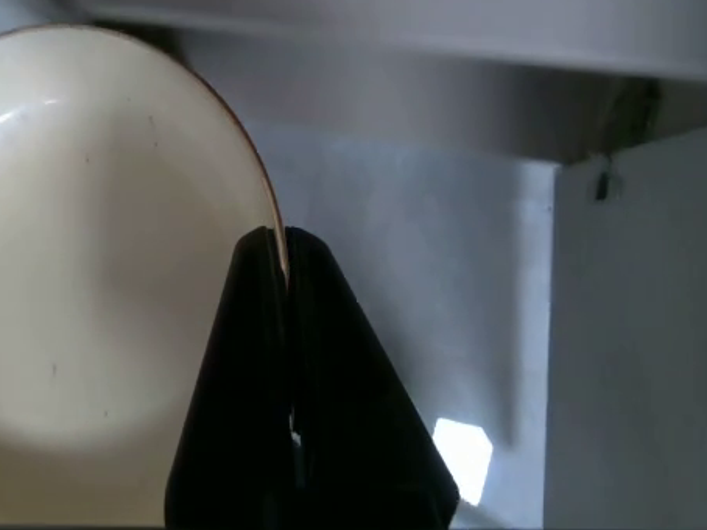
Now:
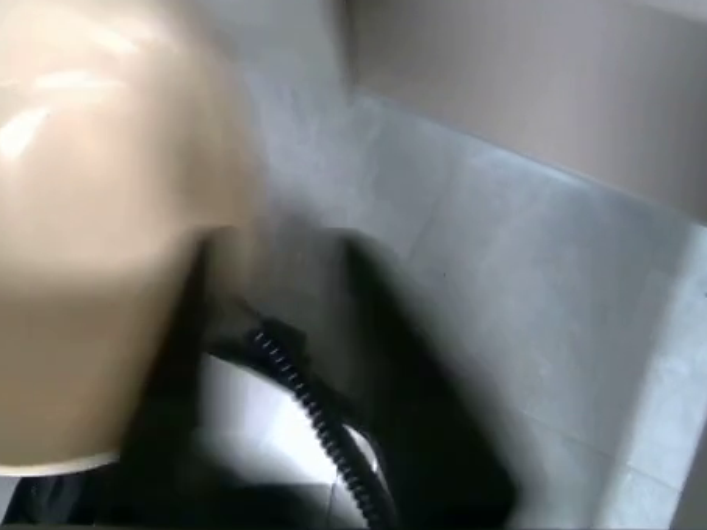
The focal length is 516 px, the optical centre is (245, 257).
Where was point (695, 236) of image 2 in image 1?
[522, 165]
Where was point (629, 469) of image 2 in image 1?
[526, 372]
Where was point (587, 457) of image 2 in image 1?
[492, 370]
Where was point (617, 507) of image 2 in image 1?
[525, 406]
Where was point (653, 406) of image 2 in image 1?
[529, 313]
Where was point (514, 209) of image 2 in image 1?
[378, 177]
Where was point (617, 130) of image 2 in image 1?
[421, 97]
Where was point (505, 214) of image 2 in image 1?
[371, 183]
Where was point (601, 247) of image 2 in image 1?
[454, 191]
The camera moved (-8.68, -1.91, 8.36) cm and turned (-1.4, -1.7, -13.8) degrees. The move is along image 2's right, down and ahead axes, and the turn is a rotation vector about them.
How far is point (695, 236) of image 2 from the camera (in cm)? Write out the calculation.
Same point in image 1: (522, 165)
Lens distortion: small
Corrected for the turn = (522, 165) rotated by (1.4, 1.7, 13.8) degrees = (559, 223)
Disparity in x = 559 - 695 = -136 px
Pixels from centre = 559 - 245 = 314 px
Depth = (focal length * move right - pixels from centre * move ahead) / disparity = (516 * (-8.68) - 314 * 8.36) / (-136) = (-4478.88 - 2625.04) / (-136) = -7103.92 / (-136) = 52.2 cm
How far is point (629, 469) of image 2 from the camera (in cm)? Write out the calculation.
Same point in image 1: (526, 372)
Lens distortion: small
Corrected for the turn = (526, 372) rotated by (1.4, 1.7, 13.8) degrees = (509, 427)
Disparity in x = 509 - 629 = -120 px
Pixels from centre = 509 - 245 = 264 px
Depth = (focal length * move right - pixels from centre * move ahead) / disparity = (516 * (-8.68) - 264 * 8.36) / (-120) = (-4478.88 - 2207.04) / (-120) = -6685.92 / (-120) = 55.7 cm
